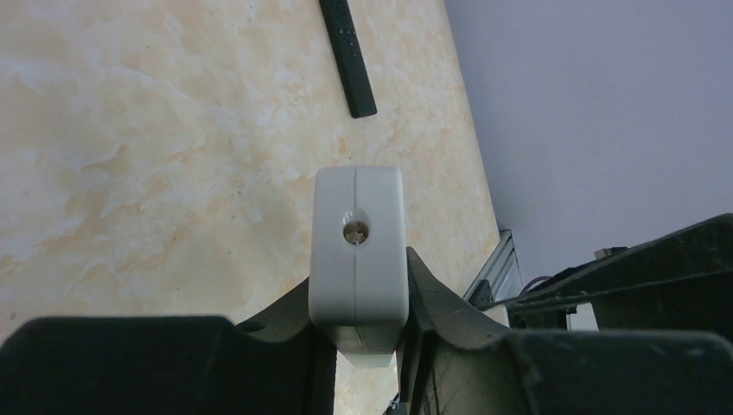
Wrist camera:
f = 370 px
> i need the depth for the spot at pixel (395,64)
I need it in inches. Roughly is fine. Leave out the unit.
20
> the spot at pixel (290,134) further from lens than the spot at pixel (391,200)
Yes
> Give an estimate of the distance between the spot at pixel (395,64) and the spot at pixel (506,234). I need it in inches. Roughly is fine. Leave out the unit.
19
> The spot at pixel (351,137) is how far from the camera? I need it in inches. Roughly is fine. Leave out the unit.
16
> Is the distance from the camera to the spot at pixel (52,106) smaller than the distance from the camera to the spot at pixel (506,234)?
Yes
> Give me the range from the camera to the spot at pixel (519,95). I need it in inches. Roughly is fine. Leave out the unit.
29
